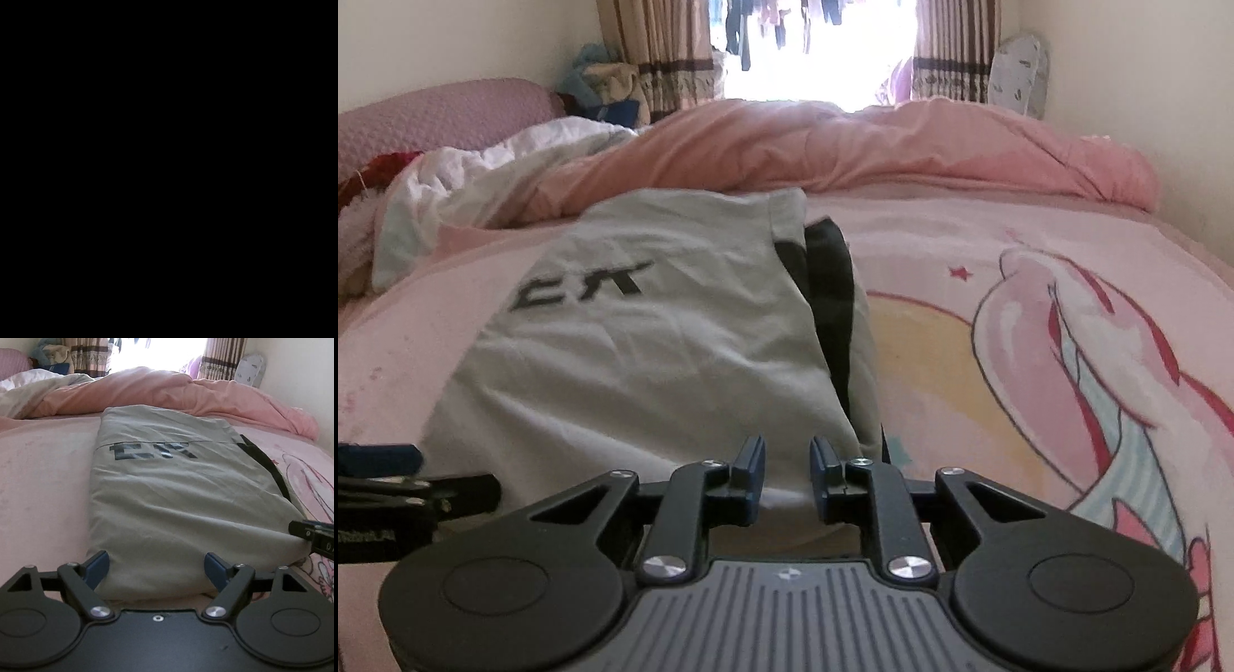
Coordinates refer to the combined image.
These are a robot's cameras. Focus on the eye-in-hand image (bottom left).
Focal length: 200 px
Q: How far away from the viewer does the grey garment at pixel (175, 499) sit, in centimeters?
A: The distance between the lens and the grey garment at pixel (175, 499) is 19.8 cm.
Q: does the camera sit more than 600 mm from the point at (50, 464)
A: No.
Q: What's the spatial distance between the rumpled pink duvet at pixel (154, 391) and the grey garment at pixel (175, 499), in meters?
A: Taking depth into account, the rumpled pink duvet at pixel (154, 391) and the grey garment at pixel (175, 499) are 0.604 m apart.
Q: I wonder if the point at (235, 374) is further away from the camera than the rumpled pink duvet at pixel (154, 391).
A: Yes.
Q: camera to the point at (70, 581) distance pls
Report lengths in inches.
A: The camera sees the point at (70, 581) at a depth of 2.9 in.
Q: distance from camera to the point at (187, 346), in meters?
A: The point at (187, 346) is at a depth of 2.131 m.
